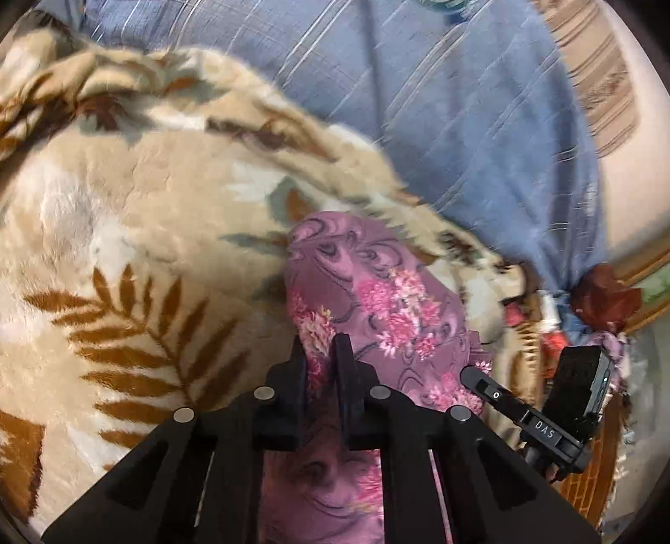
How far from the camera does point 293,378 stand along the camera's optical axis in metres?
0.087

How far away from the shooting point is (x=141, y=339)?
10.9 centimetres

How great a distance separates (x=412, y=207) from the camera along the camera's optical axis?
33.2 centimetres

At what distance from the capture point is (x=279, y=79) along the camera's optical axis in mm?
229

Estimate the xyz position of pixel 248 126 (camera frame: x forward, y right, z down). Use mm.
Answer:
(206, -78, -134)

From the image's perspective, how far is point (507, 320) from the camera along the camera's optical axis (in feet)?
1.553

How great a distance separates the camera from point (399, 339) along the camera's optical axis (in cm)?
14.1

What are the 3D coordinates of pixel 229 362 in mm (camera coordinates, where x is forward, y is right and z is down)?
(136, -60, 52)

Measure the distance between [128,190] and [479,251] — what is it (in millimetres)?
488

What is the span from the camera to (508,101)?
265 millimetres

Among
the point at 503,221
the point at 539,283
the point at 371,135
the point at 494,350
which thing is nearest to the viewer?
the point at 371,135

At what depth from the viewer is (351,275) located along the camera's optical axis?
0.132 m

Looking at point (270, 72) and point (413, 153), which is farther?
point (413, 153)

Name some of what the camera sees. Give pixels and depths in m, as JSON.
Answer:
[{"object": "cream leaf-print blanket", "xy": [142, 208], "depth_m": 0.128}, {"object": "purple floral garment", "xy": [390, 293], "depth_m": 0.144}]

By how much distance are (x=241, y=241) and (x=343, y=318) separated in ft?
0.313

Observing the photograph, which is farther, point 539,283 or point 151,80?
point 539,283

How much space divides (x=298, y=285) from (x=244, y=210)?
9.5cm

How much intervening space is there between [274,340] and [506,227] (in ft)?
1.491
